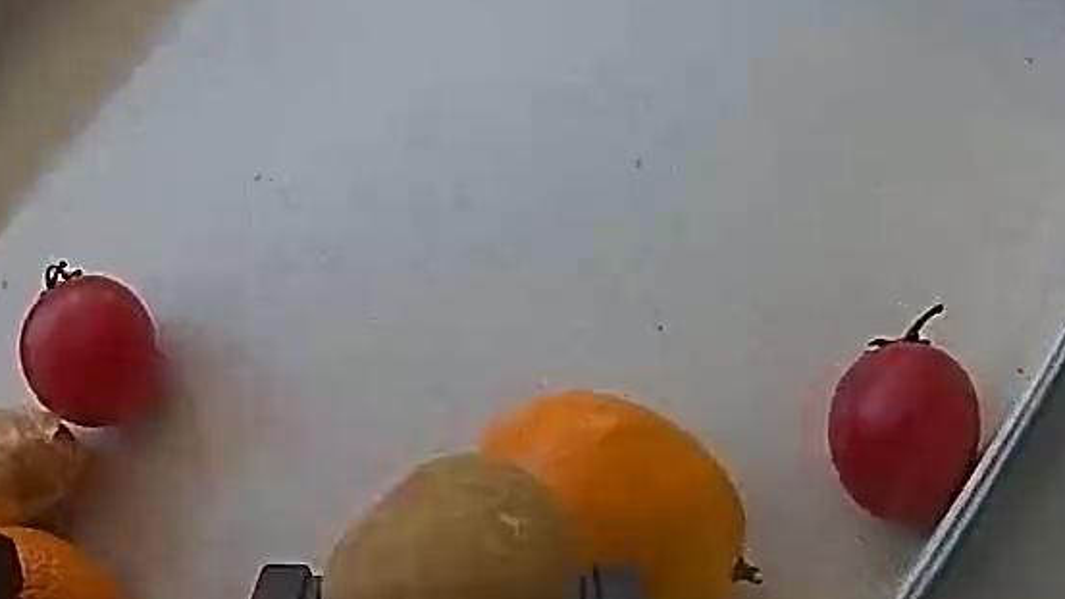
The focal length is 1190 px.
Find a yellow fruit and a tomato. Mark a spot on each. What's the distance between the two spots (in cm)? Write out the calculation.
Yellow fruit: at (636, 478), depth ≈ 14.0 cm
Tomato: at (91, 347), depth ≈ 17.9 cm
Difference across the image ≈ 8.0 cm
Depth difference = 17.9 - 14.0 = 3.9 cm
Total distance = √(difference across the image² + depth difference²) = √(8.0² + 3.9²) = 8.9 cm
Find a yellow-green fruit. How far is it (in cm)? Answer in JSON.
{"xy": [455, 582], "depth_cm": 10.7}
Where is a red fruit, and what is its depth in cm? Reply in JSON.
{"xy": [904, 426], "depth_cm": 14.6}
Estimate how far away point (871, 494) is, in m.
0.151
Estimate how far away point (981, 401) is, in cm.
15.9
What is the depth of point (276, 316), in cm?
19.4
